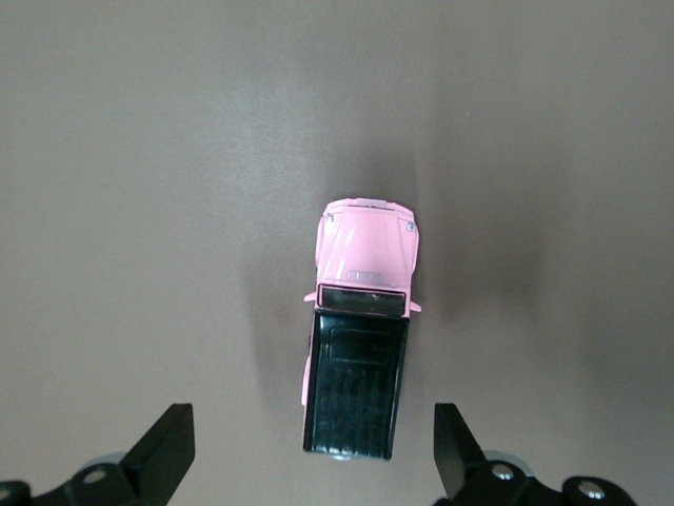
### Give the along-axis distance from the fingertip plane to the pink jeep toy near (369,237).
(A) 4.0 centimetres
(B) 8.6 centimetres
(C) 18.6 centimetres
(A) 4.0 centimetres

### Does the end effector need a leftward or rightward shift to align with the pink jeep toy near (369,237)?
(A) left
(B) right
(B) right

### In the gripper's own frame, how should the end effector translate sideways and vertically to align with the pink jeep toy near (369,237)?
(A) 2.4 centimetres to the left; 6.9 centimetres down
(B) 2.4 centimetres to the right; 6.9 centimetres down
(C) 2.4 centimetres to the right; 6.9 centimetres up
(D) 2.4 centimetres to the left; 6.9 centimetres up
(C) 2.4 centimetres to the right; 6.9 centimetres up

